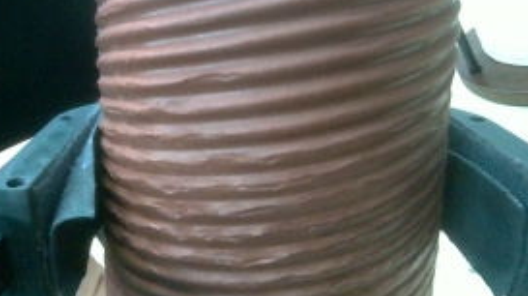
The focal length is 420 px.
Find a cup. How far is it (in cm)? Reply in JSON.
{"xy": [271, 118], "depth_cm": 5.9}
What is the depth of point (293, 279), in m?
0.06
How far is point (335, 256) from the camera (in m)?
0.07
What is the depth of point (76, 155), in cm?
7.8
